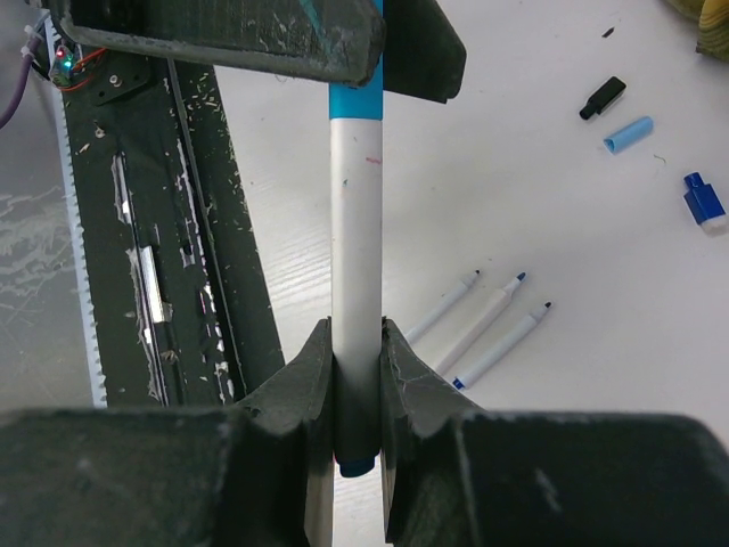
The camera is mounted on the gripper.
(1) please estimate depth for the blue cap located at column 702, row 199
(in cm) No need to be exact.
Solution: 29 centimeters.
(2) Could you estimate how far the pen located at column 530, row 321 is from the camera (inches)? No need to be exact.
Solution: Estimated at 12 inches.
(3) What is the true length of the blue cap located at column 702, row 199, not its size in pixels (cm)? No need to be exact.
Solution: I'd guess 3 centimeters.
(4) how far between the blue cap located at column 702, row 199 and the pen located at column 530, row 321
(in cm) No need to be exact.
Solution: They're about 14 centimeters apart.
